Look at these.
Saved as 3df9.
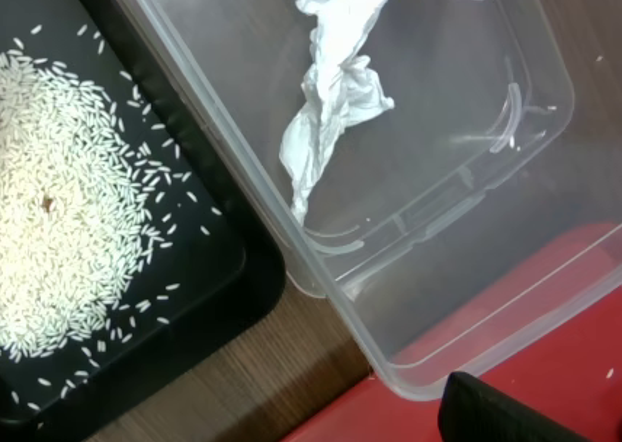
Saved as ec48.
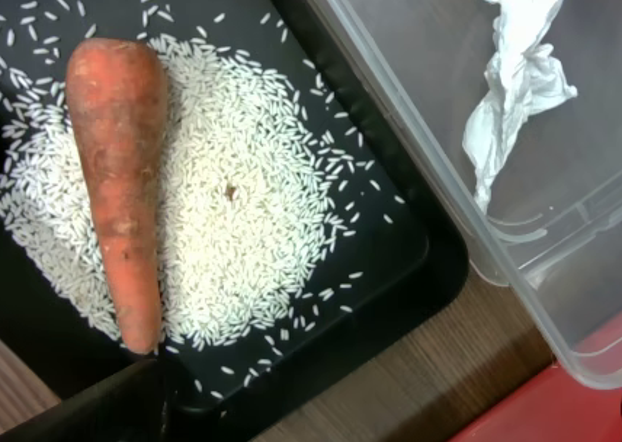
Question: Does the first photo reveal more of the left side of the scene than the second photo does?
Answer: no

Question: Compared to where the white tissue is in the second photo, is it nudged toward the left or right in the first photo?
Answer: left

